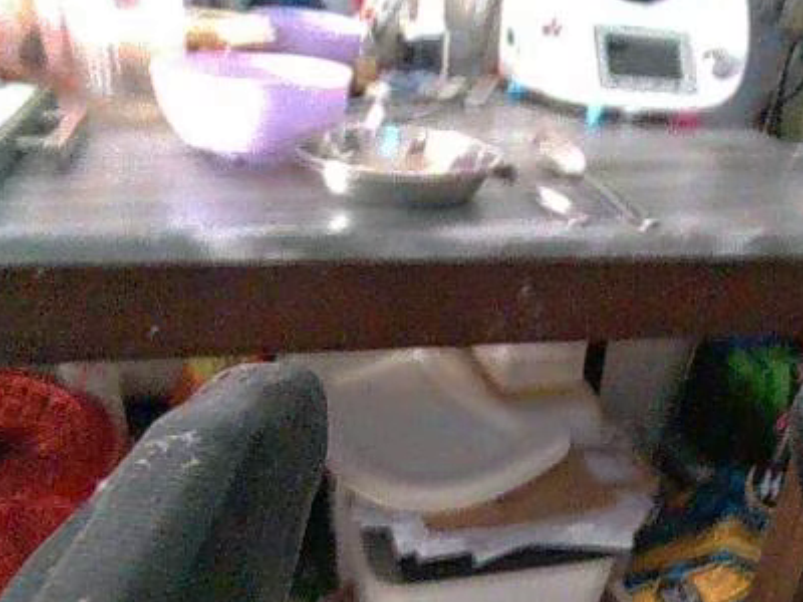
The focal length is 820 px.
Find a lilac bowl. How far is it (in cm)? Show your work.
Position in the image: (243, 107)
Opposite edges: (161, 107), (344, 107)
Size in pixels = 344 - 161 = 183 px
Physical size ~ 12.4 cm
Distance = focal length * physical size / size in pixels = 820 * 12.4 / 183 = 55.6 cm
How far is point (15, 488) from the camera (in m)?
0.65
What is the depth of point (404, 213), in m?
0.52
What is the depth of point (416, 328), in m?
0.52
